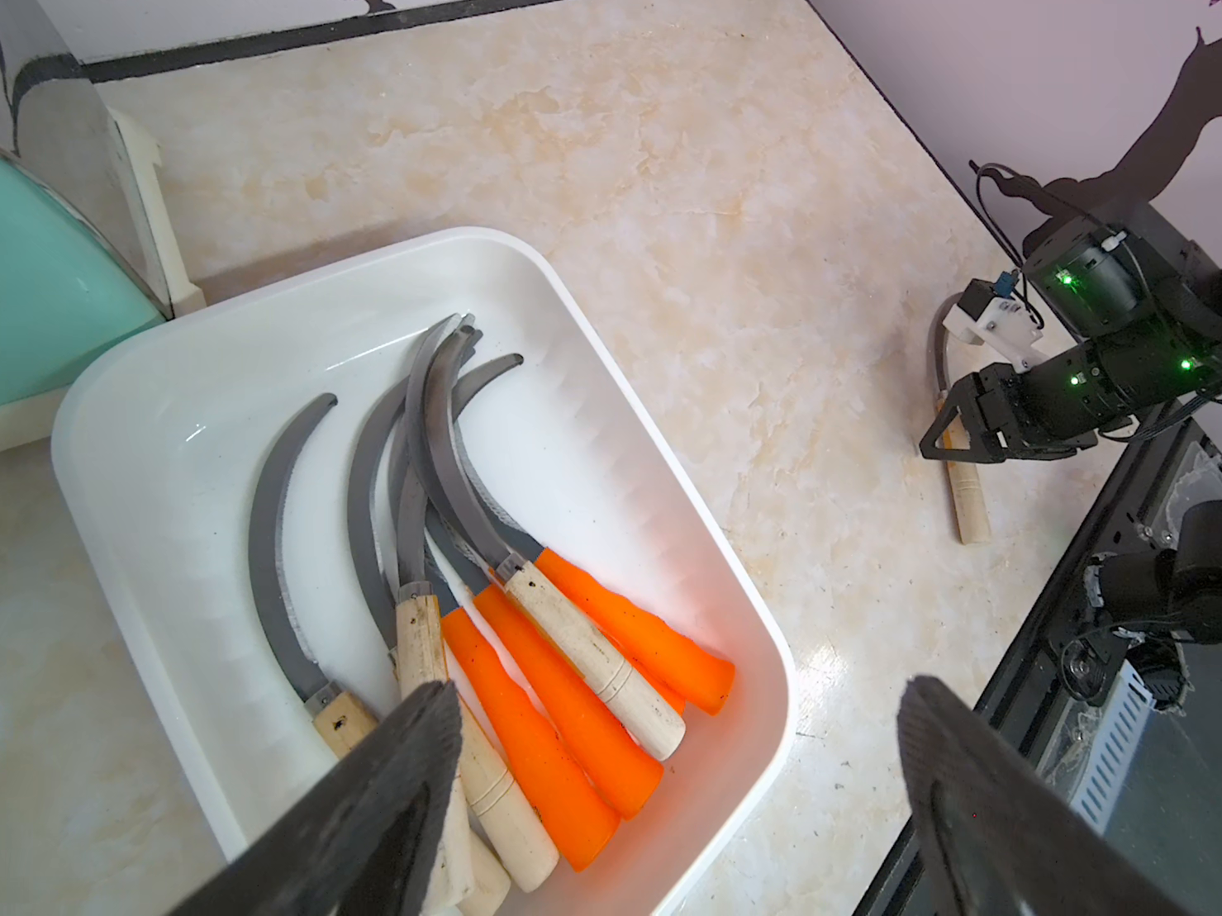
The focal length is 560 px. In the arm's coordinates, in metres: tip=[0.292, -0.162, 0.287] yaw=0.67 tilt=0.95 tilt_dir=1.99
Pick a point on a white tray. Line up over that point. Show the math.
White tray: pixel (174, 415)
Going straight down, the gripper lands at: (527, 686)
Error right in the picture ≈ -0.195 m
Error up in the picture ≈ 0.123 m
Picture right, in the arm's axes = (cos(yaw), sin(yaw)) = (cos(0.67), sin(0.67)) = (0.784, 0.621)
Picture up, in the arm's axes = (-sin(yaw), cos(yaw)) = (-0.621, 0.784)
Move = error right × picture right + error up × picture up = -0.195 × (0.784, 0.621) + 0.123 × (-0.621, 0.784) = (-0.229, -0.025) m
Goal = tip + move = (0.292, -0.162) + (-0.229, -0.025) = (0.063, -0.187) m
Distance to move = √((-0.229)² + (-0.025)²) = 0.230 m
Lined up to begin with (within 0.02 m)? 0.230 ≥ 0.02, so no
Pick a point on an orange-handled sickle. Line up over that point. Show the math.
Orange-handled sickle: pixel (577, 818)
Going straight down, the gripper lands at: (527, 686)
Error right in the picture ≈ 0.032 m
Error up in the picture ≈ -0.060 m
Picture right, in the arm's axes = (cos(yaw), sin(yaw)) = (cos(0.67), sin(0.67)) = (0.784, 0.621)
Picture up, in the arm's axes = (-sin(yaw), cos(yaw)) = (-0.621, 0.784)
Move = error right × picture right + error up × picture up = 0.032 × (0.784, 0.621) + (-0.060) × (-0.621, 0.784) = (0.062, -0.027) m
Goal = tip + move = (0.292, -0.162) + (0.062, -0.027) = (0.354, -0.189) m
Distance to move = √(0.062² + (-0.027)²) = 0.068 m
Lined up to begin with (within 0.02 m)? 0.068 ≥ 0.02, so no
